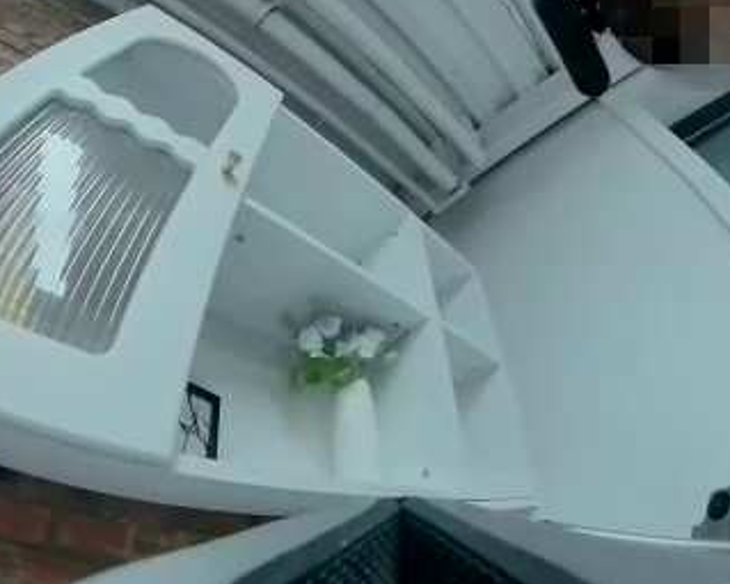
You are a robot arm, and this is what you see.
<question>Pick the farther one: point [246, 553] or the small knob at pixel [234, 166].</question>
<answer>small knob at pixel [234, 166]</answer>
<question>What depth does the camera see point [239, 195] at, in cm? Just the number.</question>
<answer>39</answer>
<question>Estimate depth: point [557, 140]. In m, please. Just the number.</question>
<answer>1.40</answer>
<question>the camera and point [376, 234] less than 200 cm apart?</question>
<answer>yes</answer>
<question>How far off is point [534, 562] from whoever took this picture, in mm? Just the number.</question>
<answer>60</answer>
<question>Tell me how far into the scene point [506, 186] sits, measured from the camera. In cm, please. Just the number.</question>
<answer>150</answer>
